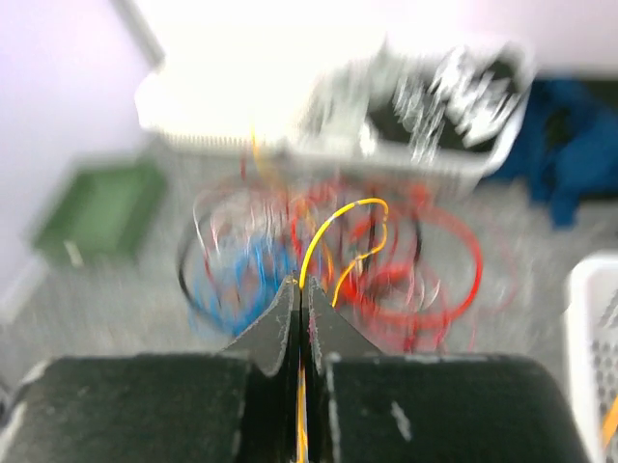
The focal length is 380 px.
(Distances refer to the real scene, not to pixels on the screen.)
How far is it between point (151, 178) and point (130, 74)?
0.342 meters

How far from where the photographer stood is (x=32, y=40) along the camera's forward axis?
0.680m

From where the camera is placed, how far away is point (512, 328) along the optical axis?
0.442m

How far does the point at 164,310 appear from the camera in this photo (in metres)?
0.581

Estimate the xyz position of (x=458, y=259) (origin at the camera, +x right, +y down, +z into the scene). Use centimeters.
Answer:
(20.4, 3.7, 50.9)

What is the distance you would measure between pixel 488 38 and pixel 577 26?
4.65 inches

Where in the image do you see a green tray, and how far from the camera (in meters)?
[92,207], 0.773 meters

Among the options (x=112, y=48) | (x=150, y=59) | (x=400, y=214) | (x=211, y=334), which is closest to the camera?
(x=211, y=334)

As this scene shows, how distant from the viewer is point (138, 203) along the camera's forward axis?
0.656 meters

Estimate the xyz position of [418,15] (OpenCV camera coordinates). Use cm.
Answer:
(18.3, -35.5, 61.3)

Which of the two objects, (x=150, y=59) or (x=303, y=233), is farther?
(x=150, y=59)

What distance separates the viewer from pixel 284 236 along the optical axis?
59.3 centimetres

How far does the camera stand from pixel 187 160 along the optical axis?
788 millimetres

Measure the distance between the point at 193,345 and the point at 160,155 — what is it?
0.466m

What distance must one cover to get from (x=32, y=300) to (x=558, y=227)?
2.795 feet

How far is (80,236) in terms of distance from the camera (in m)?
0.730

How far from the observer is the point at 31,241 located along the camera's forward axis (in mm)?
662

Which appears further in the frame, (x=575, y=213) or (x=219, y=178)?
(x=219, y=178)
